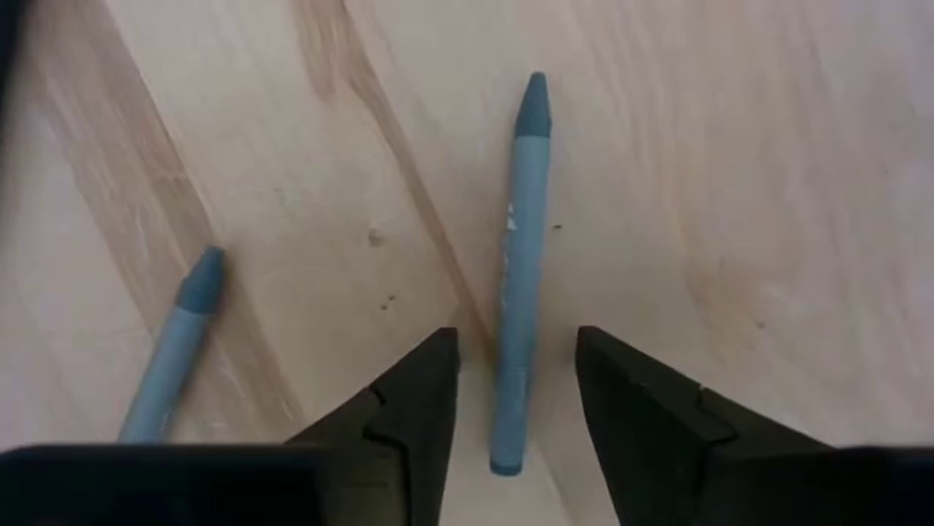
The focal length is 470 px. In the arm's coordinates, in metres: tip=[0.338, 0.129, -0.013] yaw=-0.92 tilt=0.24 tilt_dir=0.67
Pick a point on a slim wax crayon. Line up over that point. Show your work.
Slim wax crayon: pixel (520, 278)
Where the gripper would land: (514, 345)
Gap right in the picture ~ 0.001 m
Gap up in the picture ~ 0.017 m
Picture right, in the arm's axes = (cos(yaw), sin(yaw)) = (cos(-0.92), sin(-0.92)) = (0.606, -0.796)
Picture up, in the arm's axes = (-sin(yaw), cos(yaw)) = (0.796, 0.606)
Move = gap right * picture right + gap up * picture up = 0.001 * (0.606, -0.796) + 0.017 * (0.796, 0.606) = (0.014, 0.010) m
New position = tip + move = (0.338, 0.129) + (0.014, 0.010) = (0.352, 0.139) m
Length of the move = sqrt(0.014**2 + 0.010**2) = 0.017 m
Lined up before moving (within 0.02 m)? 0.017 < 0.02, so yes
